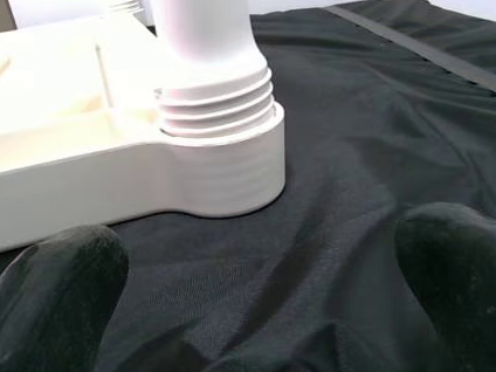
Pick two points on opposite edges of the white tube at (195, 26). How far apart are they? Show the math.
True size ≈ 3.2 cm
Endpoints: (158, 31), (249, 21)
Size in the image = √((249 − 158)² + (31 − 21)²) = 92 px
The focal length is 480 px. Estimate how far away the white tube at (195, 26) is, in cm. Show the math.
Depth = focal length × true size ÷ size in the image = 480 × 3.2 ÷ 92 = 16.7 cm
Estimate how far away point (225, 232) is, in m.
0.186
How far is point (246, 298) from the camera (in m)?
0.154
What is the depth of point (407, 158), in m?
0.217
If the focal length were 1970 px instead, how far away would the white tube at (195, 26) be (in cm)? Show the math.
Depth = focal length × true size ÷ size in the image = 1970 × 3.2 ÷ 92 = 68.5 cm
